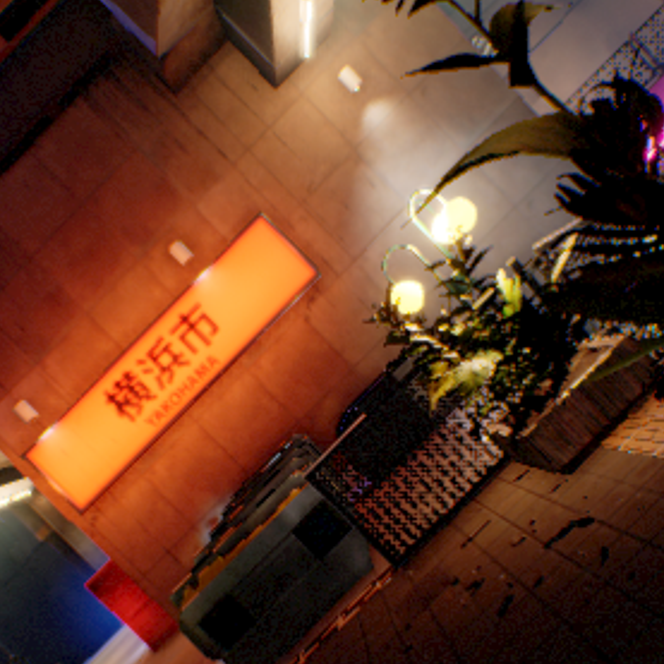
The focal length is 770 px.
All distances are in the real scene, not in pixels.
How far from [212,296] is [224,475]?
359 cm

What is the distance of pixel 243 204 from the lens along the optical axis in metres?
15.7

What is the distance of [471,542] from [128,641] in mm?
19352

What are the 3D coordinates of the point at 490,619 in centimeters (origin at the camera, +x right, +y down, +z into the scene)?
(96, 175, 448)

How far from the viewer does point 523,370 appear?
6069mm

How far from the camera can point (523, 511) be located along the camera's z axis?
5581 millimetres

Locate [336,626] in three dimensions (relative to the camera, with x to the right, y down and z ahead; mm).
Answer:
(47, 2709, 6697)

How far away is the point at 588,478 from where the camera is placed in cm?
518

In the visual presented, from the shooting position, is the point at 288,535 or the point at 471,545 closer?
the point at 471,545

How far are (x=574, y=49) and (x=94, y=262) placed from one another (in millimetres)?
34084

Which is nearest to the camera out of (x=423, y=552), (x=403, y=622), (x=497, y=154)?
(x=497, y=154)

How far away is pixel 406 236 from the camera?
51.7 ft

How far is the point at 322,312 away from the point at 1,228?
6.56 metres

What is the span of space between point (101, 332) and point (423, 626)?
11611 mm

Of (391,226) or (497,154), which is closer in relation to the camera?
(497,154)

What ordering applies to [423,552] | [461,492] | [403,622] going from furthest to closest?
1. [461,492]
2. [423,552]
3. [403,622]

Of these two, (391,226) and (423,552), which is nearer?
(423,552)

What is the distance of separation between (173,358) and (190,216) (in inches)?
110

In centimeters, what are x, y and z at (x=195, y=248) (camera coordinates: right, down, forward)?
(-273, -157, 1556)

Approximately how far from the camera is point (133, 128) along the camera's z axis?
15.7 meters

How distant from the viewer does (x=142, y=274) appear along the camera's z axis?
15471mm

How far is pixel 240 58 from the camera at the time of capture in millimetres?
15890

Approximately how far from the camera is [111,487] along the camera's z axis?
15.1 metres
